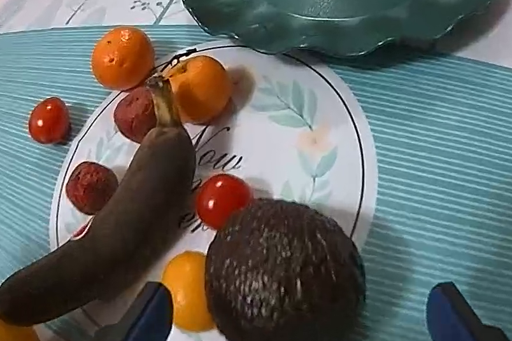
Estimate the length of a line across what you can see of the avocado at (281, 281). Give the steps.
Actual span ≈ 5.7 cm
Edges: (205, 281), (364, 281)
Span in pixels = 364 - 205 = 159 px
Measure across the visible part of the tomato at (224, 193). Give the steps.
Actual span ≈ 2.7 cm
Edges: (199, 217), (241, 178)
Span in pixels = sqrt((241 - 199)^2 + (217 - 178)^2) = 57 px
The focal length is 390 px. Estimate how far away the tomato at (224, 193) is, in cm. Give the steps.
Depth = focal length * actual span / span in pixels = 390 * 2.7 / 57 = 18.5 cm
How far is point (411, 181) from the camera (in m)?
0.182
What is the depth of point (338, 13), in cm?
23.3
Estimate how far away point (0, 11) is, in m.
0.386
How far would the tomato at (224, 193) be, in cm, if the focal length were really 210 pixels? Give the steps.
Depth = focal length * actual span / span in pixels = 210 * 2.7 / 57 = 9.9 cm
